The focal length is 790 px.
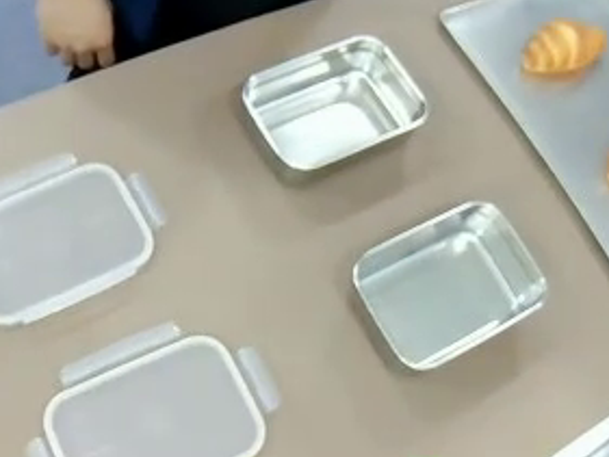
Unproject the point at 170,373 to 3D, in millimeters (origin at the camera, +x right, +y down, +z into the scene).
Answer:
(-124, 136, 721)

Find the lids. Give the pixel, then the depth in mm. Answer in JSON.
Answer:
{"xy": [48, 239], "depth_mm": 751}

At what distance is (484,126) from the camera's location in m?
0.92

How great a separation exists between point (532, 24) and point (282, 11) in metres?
0.34

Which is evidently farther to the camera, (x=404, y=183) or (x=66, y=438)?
(x=404, y=183)

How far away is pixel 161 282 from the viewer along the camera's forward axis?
0.76 m

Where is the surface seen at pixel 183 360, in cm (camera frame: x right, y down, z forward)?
(-11.3, 12.5, 72.9)

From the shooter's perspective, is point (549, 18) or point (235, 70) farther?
point (549, 18)

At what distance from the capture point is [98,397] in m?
0.70

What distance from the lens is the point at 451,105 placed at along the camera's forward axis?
0.92 metres

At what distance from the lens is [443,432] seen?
74.6 centimetres

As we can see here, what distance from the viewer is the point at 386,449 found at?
28.64 inches

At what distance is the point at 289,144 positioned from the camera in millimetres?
858

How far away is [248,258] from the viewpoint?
78.6 cm

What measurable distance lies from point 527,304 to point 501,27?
0.40 meters

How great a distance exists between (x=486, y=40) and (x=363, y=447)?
54.7 centimetres

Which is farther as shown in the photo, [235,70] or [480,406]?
[235,70]

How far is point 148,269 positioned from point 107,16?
29.9 centimetres
